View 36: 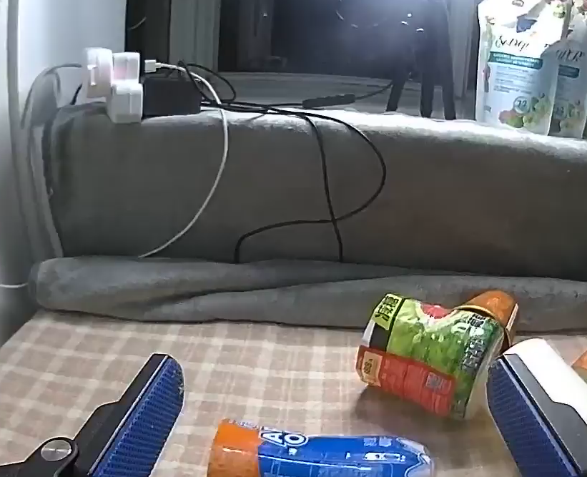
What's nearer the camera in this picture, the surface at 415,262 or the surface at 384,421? surface at 384,421
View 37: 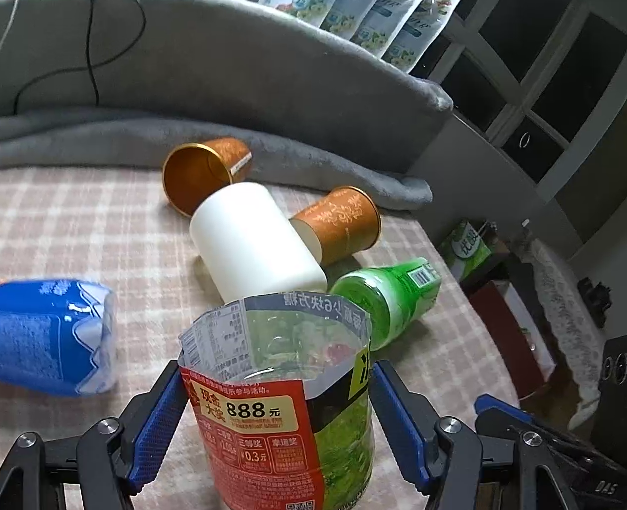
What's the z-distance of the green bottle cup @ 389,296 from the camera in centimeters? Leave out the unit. 21.8
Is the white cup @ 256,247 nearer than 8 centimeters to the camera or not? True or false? False.
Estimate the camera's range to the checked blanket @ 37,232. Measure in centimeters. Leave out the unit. 17.3
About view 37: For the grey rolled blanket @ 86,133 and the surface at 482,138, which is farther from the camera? surface at 482,138
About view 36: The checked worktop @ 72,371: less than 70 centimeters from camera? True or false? True.
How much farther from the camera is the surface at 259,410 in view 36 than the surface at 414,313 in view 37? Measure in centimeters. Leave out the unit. 7.0
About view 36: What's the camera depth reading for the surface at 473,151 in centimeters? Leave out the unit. 39.8
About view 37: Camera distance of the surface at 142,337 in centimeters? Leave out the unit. 17.3
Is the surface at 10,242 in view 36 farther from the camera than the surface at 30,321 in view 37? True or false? True.
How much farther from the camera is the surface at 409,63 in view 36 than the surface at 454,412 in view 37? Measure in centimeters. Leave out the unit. 20.6
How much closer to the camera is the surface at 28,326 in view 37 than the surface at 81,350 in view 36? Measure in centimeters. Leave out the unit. 28.5
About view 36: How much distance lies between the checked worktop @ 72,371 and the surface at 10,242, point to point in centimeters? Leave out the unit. 20.4
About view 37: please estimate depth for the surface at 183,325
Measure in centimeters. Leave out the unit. 19.4
